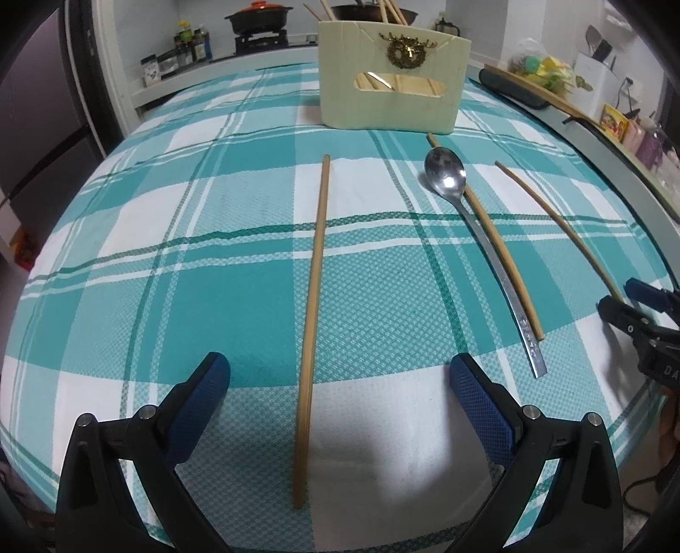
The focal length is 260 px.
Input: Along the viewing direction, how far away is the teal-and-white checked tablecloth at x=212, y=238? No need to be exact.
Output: 15 centimeters
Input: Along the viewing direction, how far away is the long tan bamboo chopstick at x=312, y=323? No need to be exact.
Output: 12 centimeters
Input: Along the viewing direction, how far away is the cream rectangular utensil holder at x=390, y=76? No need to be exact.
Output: 20 centimeters
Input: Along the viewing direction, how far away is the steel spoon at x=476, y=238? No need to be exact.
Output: 15 centimeters
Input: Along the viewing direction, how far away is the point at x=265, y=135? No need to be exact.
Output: 24 centimeters
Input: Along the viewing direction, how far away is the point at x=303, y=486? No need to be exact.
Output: 8 centimeters
